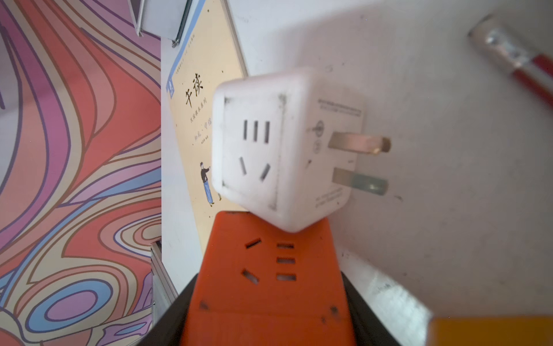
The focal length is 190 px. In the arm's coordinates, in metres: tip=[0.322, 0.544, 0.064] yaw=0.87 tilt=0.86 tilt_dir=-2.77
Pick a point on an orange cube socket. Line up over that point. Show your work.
Orange cube socket: at (270, 269)
Going straight down, the gripper lands at: (319, 250)
Gap right in the picture: about 0.014 m, ignoring height (the point only appears left of the landing spot because of the viewpoint)
Gap up in the picture: about 0.019 m, ignoring height (the point only appears below the landing spot because of the viewpoint)
Picture right, in the arm's axes = (cos(yaw), sin(yaw)) = (cos(0.87), sin(0.87)) = (0.645, 0.764)
Picture up, in the arm's axes = (-sin(yaw), cos(yaw)) = (-0.764, 0.645)
Move = gap right * picture right + gap up * picture up = 0.014 * (0.645, 0.764) + 0.019 * (-0.764, 0.645) = (-0.005, 0.023) m
New position = tip + move = (0.322, 0.544) + (-0.005, 0.023) = (0.317, 0.567) m
Length of the move = sqrt((-0.005)^2 + 0.023^2) = 0.024 m
Lined up to begin with (within 0.02 m)? 0.024 >= 0.02, so no
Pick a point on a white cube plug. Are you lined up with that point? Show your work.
White cube plug: at (270, 150)
Going straight down, the gripper lands at: (319, 250)
Gap right in the picture: about 0.009 m, ignoring height (the point only appears left of the landing spot because of the viewpoint)
Gap up in the picture: about 0.060 m
Picture right, in the arm's axes = (cos(yaw), sin(yaw)) = (cos(0.87), sin(0.87)) = (0.645, 0.764)
Picture up, in the arm's axes = (-sin(yaw), cos(yaw)) = (-0.764, 0.645)
Move = gap right * picture right + gap up * picture up = 0.009 * (0.645, 0.764) + 0.060 * (-0.764, 0.645) = (-0.040, 0.046) m
New position = tip + move = (0.322, 0.544) + (-0.040, 0.046) = (0.282, 0.590) m
Length of the move = sqrt((-0.040)^2 + 0.046^2) = 0.061 m
Lined up (within 0.02 m)? 0.061 >= 0.02, so no
